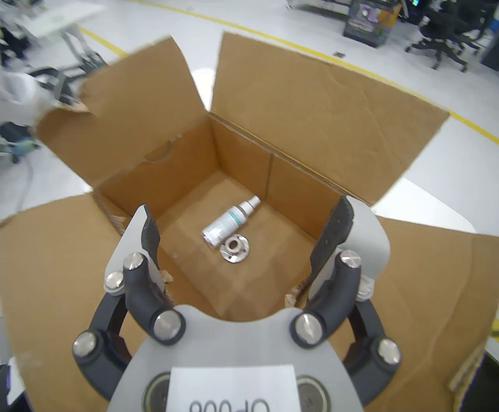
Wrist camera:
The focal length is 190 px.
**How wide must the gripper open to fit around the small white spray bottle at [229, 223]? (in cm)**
4.1cm

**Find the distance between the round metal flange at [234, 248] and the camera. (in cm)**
36.1cm

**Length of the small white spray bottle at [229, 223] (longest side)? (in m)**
0.137m

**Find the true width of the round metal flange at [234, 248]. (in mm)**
55mm

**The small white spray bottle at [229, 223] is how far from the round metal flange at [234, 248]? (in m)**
0.049m

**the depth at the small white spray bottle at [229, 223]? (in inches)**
14.2in

